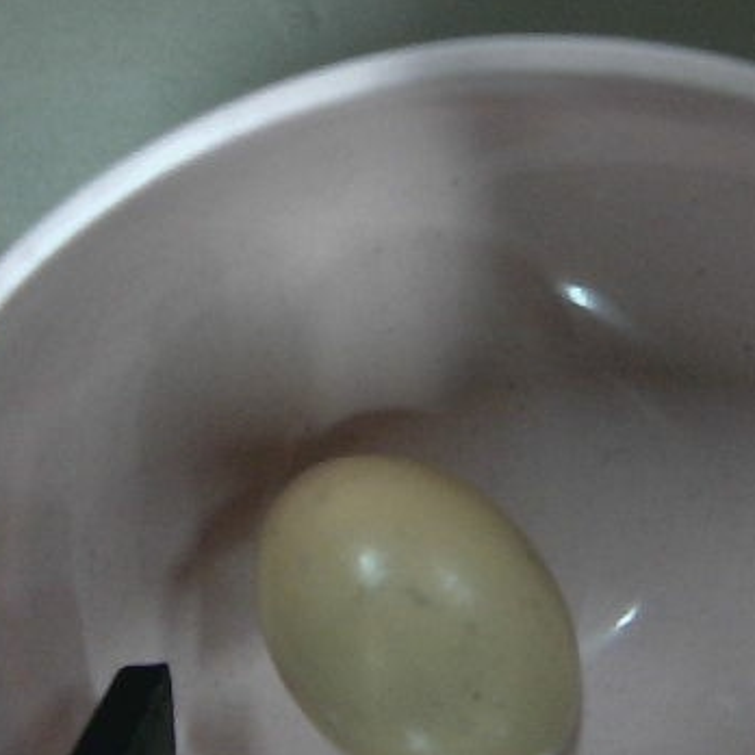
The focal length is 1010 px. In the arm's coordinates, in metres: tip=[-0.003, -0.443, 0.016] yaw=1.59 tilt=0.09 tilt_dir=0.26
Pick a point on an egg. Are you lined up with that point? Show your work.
Egg: at (419, 636)
Where the gripper would land: (472, 687)
Offset right in the image ≈ -0.009 m
Offset up in the image ≈ 0.017 m
Image right, in the arm's axes = (cos(yaw), sin(yaw)) = (cos(1.59), sin(1.59)) = (-0.019, 1.000)
Image up, in the arm's axes = (-sin(yaw), cos(yaw)) = (-1.000, -0.019)
Move = offset right · image right + offset up · image up = -0.009 · (-0.019, 1.000) + 0.017 · (-1.000, -0.019) = (-0.017, -0.009) m
Goal = tip + move = (-0.003, -0.443) + (-0.017, -0.009) = (-0.020, -0.452) m
Distance to move = √((-0.017)² + (-0.009)²) = 0.019 m
Lined up (within 0.02 m)? 0.019 < 0.02, so yes
